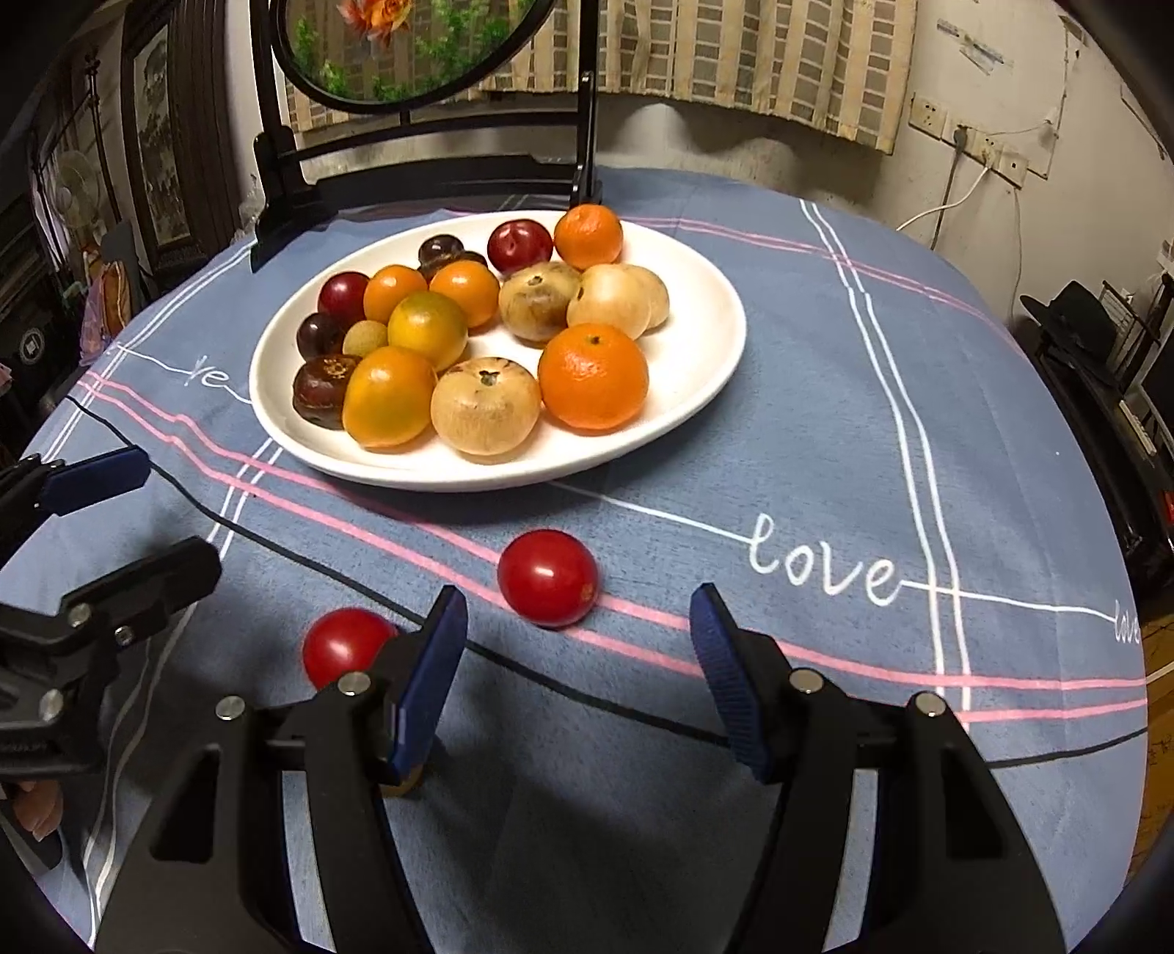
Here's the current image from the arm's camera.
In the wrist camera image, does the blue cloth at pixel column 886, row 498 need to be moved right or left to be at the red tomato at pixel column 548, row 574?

left

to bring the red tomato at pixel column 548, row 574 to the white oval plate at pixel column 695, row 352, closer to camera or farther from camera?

farther

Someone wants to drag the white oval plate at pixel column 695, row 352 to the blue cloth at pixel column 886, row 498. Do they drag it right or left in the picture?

right

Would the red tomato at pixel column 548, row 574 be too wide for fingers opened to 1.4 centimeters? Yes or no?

Yes

